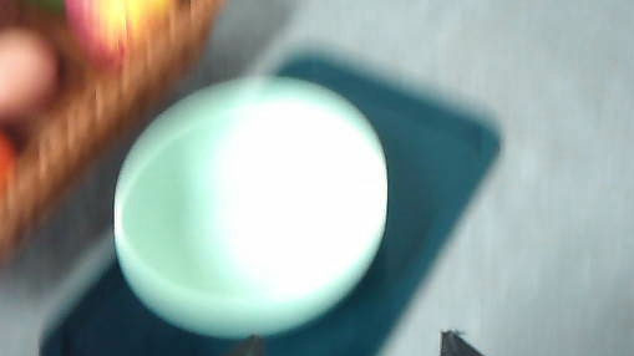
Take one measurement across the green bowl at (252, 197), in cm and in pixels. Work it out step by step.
True span ~ 12.9 cm
Edge pixels: (115, 207), (385, 207)
Span in pixels = 385 - 115 = 270 px
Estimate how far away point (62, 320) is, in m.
0.313
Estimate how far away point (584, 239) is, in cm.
32.2
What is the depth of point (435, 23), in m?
0.405
